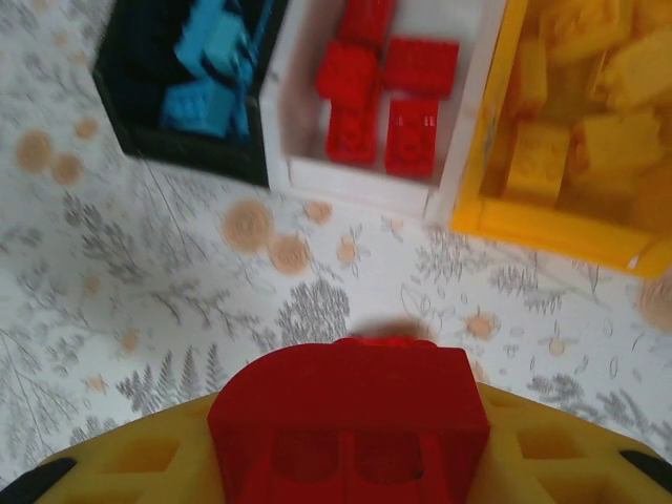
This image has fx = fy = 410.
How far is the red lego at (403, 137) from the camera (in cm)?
26.5
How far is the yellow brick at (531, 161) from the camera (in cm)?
24.8
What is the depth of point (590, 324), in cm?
26.1
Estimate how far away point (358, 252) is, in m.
0.294
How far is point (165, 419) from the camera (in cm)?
7.6
